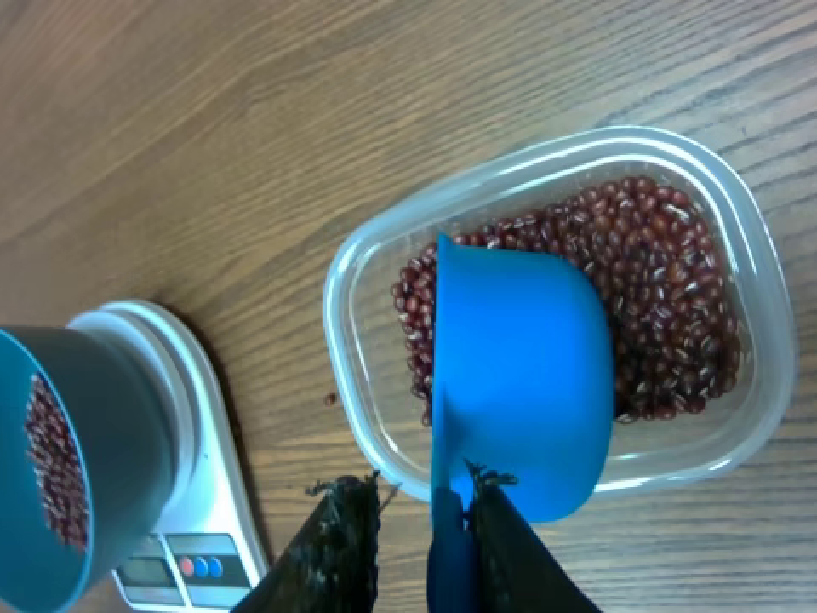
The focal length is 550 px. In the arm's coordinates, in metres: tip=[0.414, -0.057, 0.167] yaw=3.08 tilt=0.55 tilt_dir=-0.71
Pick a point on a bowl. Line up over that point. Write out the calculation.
Bowl: pixel (33, 569)
Where the gripper would land: (598, 344)
Offset right in the picture ≈ -0.319 m
Offset up in the picture ≈ -0.156 m
Picture right, in the arm's axes = (cos(yaw), sin(yaw)) = (cos(3.08), sin(3.08)) = (-0.998, 0.062)
Picture up, in the arm's axes = (-sin(yaw), cos(yaw)) = (-0.062, -0.998)
Move = offset right · picture right + offset up · picture up = -0.319 · (-0.998, 0.062) + (-0.156) · (-0.062, -0.998) = (0.328, 0.136) m
Goal = tip + move = (0.414, -0.057) + (0.328, 0.136) = (0.742, 0.079) m
Distance to move = √(0.328² + 0.136²) = 0.355 m
Already lined up (within 0.02 m)? 0.355 ≥ 0.02, so no
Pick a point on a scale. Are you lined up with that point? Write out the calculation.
Scale: pixel (196, 567)
Where the gripper would land: (598, 344)
Offset right in the picture ≈ -0.252 m
Offset up in the picture ≈ -0.172 m
Picture right, in the arm's axes = (cos(yaw), sin(yaw)) = (cos(3.08), sin(3.08)) = (-0.998, 0.062)
Picture up, in the arm's axes = (-sin(yaw), cos(yaw)) = (-0.062, -0.998)
Move = offset right · picture right + offset up · picture up = -0.252 · (-0.998, 0.062) + (-0.172) · (-0.062, -0.998) = (0.262, 0.156) m
Goal = tip + move = (0.414, -0.057) + (0.262, 0.156) = (0.676, 0.099) m
Distance to move = √(0.262² + 0.156²) = 0.305 m
Lined up (within 0.02 m)? 0.305 ≥ 0.02, so no
